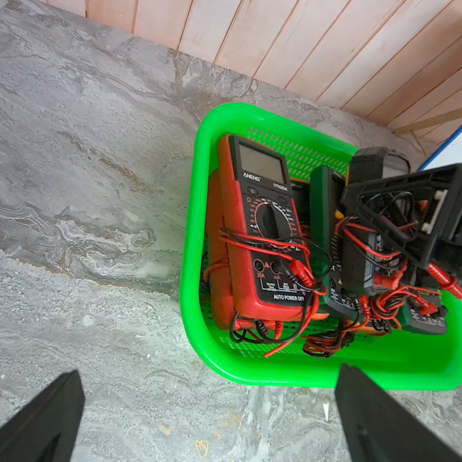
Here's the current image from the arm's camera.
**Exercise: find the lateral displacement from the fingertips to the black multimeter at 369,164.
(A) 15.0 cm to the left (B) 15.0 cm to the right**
B

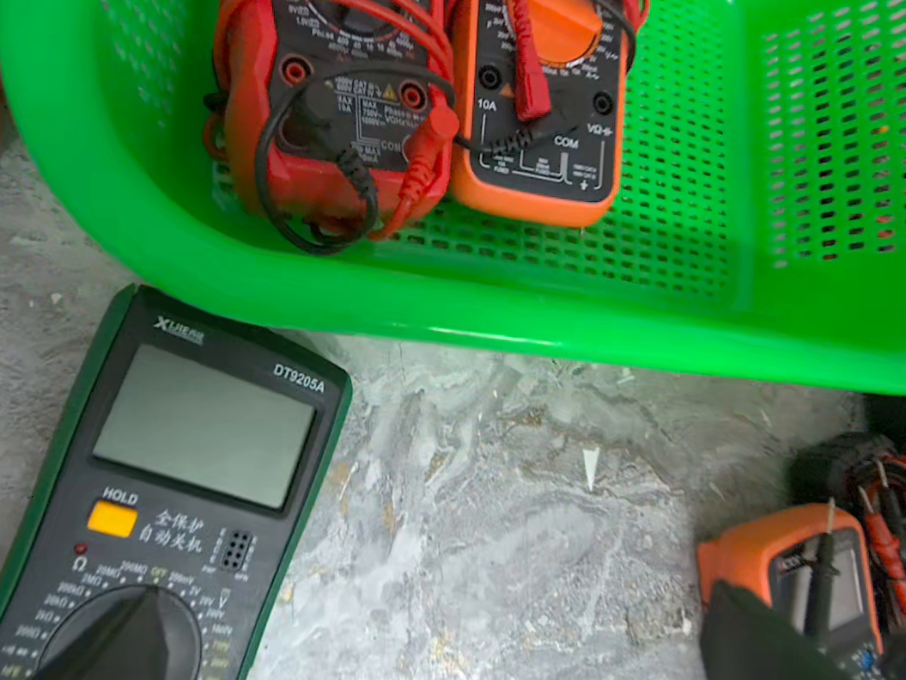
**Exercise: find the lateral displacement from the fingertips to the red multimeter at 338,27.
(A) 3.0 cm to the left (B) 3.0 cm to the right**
A

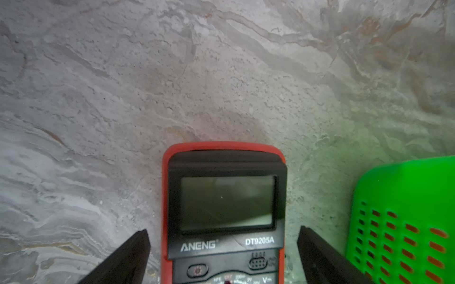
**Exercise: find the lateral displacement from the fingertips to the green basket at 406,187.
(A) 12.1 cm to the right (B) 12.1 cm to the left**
A

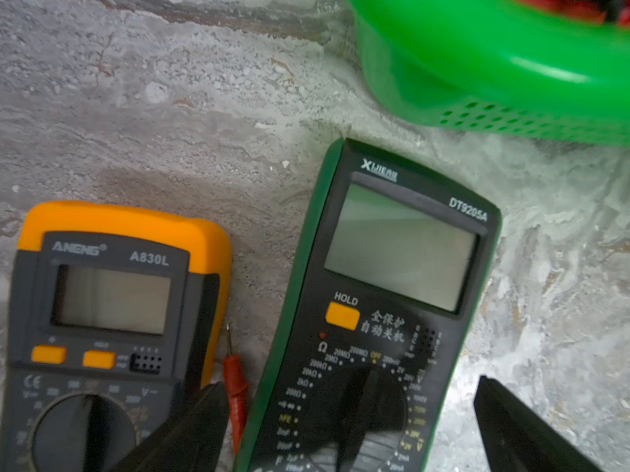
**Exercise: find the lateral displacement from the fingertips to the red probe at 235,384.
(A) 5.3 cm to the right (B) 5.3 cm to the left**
B

